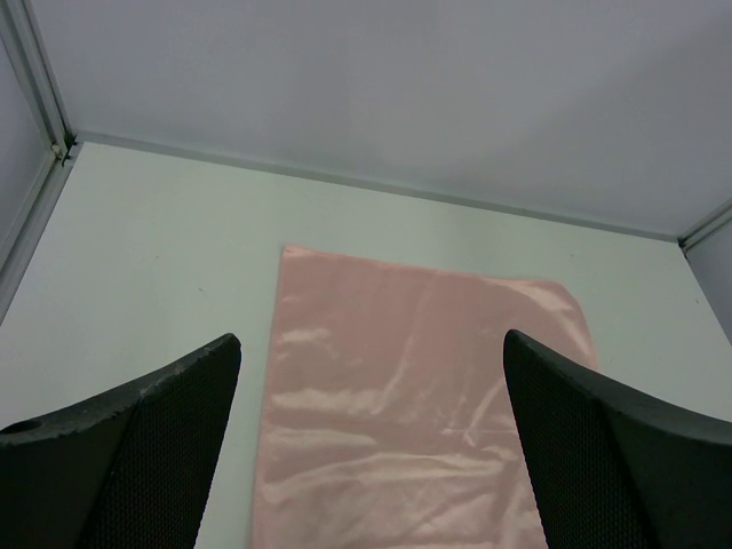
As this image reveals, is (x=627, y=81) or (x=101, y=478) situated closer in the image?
(x=101, y=478)

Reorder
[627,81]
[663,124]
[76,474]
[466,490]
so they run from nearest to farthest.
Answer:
[76,474]
[466,490]
[627,81]
[663,124]

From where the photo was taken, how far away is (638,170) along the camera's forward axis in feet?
2.573

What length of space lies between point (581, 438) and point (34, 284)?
0.609 m

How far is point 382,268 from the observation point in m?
0.667

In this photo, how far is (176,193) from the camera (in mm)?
640

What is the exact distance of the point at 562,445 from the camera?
0.101 meters

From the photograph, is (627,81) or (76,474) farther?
(627,81)

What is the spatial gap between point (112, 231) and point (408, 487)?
488mm

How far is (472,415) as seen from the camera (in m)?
0.579

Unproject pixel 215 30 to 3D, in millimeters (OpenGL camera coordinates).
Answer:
(-195, 308, -556)

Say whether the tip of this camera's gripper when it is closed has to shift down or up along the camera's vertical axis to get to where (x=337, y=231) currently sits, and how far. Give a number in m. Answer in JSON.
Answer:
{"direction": "up", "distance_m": 0.087}

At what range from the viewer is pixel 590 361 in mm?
680

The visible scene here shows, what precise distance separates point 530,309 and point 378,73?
41.7 centimetres

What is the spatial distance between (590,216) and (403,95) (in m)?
0.474

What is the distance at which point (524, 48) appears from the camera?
59.4cm

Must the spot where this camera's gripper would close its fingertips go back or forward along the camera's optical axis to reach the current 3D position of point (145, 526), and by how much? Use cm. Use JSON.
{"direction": "back", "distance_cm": 6.2}

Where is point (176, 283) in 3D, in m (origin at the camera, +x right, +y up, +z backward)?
(-0.247, -0.008, -0.567)

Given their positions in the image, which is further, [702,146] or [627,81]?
[702,146]

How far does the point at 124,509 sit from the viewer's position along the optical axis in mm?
79

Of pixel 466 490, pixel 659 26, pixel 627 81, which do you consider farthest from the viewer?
pixel 627 81

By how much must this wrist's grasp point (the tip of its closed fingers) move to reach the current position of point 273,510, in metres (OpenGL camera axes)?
(-0.100, -0.223, -0.311)

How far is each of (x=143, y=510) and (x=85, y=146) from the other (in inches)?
27.82

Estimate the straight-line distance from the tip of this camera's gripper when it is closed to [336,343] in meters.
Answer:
0.440

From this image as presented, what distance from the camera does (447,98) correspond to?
2.137 feet

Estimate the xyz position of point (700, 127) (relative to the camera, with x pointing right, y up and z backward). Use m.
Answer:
(0.527, 0.239, -0.713)

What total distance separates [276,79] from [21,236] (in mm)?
385
